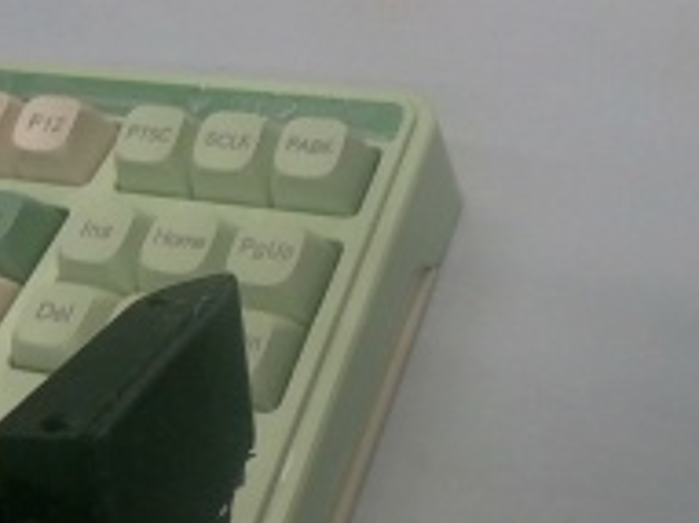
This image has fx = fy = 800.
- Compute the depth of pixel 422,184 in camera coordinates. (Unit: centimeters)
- roughly 17.8 centimeters
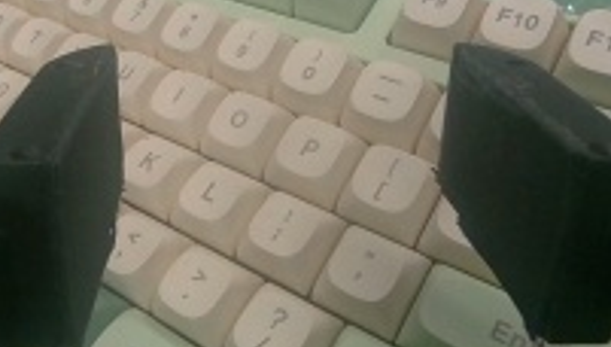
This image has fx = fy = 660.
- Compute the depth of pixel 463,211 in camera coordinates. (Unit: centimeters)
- roughly 10.0 centimeters
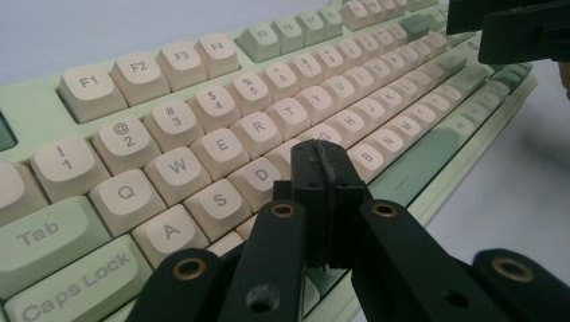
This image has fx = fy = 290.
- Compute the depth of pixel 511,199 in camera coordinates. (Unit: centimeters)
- roughly 18.6 centimeters
